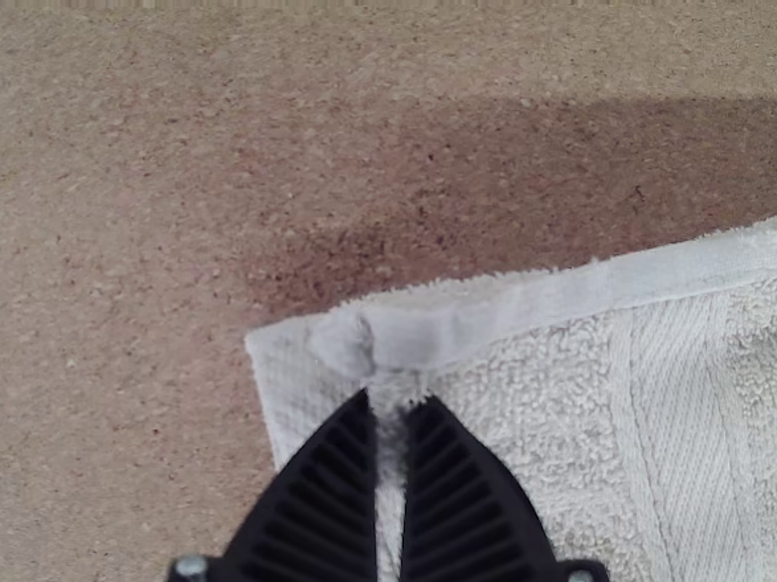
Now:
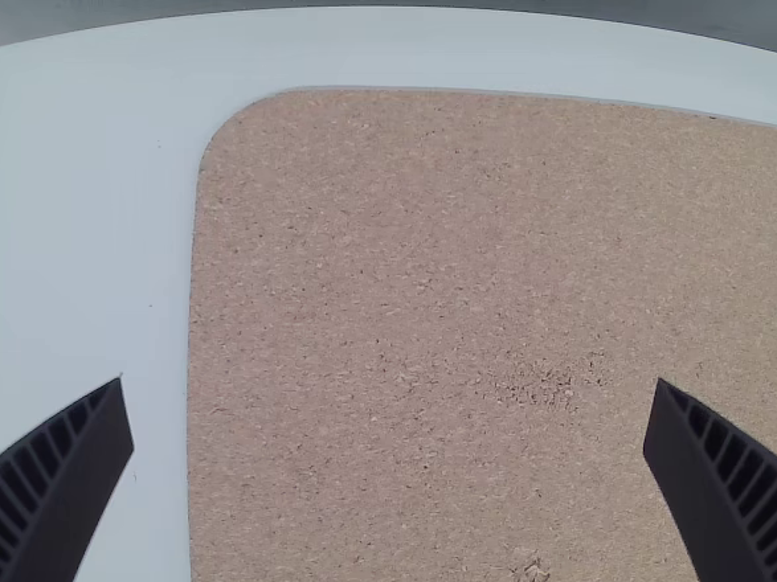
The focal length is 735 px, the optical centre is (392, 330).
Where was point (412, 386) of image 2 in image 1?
[114, 302]
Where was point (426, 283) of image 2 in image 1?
[121, 127]
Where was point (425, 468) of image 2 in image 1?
[156, 434]
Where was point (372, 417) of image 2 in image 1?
[68, 361]
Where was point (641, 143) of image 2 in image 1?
out of view
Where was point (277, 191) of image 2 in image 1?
out of view
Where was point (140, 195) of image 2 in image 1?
out of view
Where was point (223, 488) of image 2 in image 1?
out of view
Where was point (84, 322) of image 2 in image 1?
out of view
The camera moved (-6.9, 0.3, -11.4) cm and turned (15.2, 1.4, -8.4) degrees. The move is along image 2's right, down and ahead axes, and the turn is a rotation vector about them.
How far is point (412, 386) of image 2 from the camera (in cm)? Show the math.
Match in image 1: (114, 302)
Lens distortion: too large to triangulate
Depth by eye ≈ 25.3 cm
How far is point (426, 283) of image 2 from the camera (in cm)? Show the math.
Match in image 1: (121, 127)
Lens distortion: too large to triangulate
Depth by eye ≈ 26.1 cm
